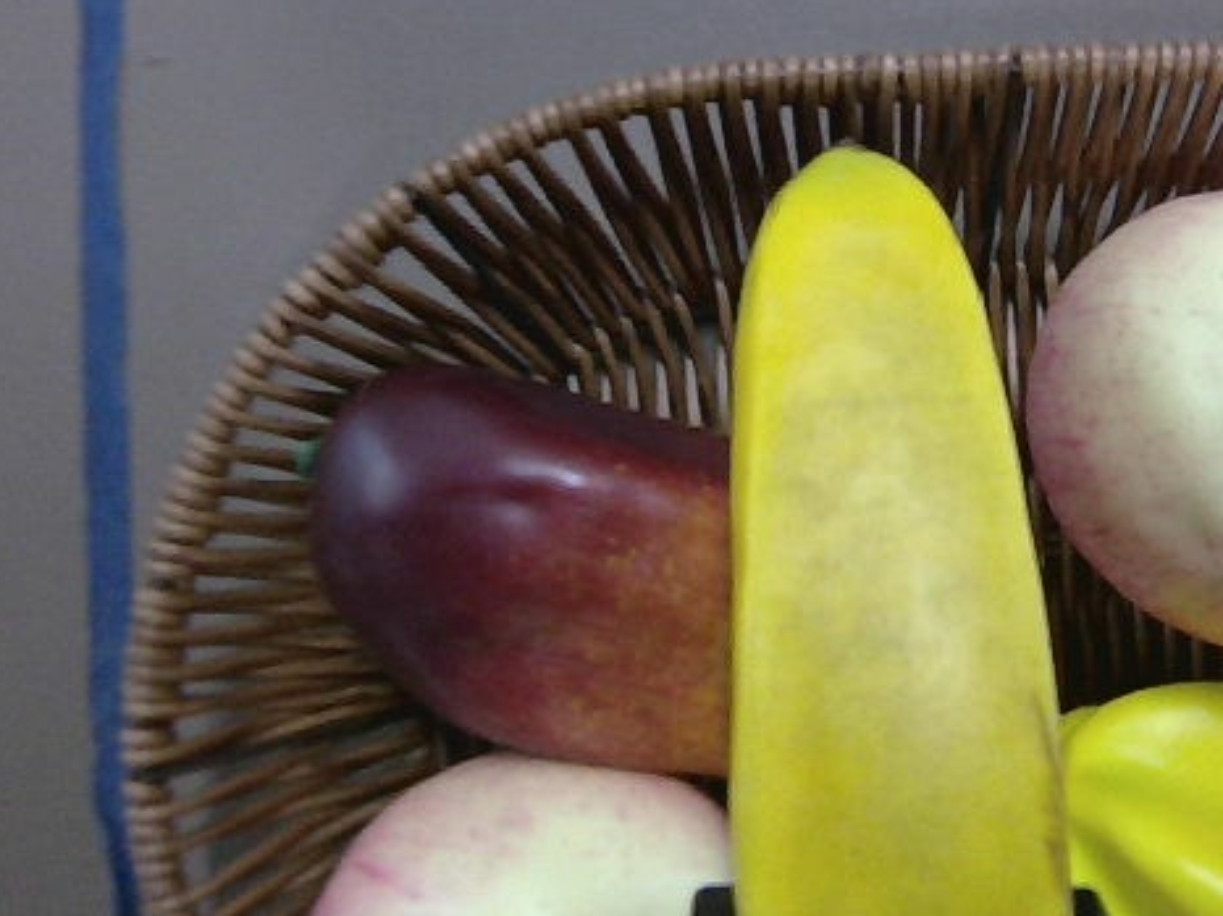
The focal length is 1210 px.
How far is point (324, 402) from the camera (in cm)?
21.9
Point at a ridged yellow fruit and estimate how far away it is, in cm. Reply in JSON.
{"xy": [896, 767], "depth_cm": 13.0}
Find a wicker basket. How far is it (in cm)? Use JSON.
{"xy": [568, 253], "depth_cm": 23.2}
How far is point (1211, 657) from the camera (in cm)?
23.3
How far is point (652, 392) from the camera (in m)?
0.247
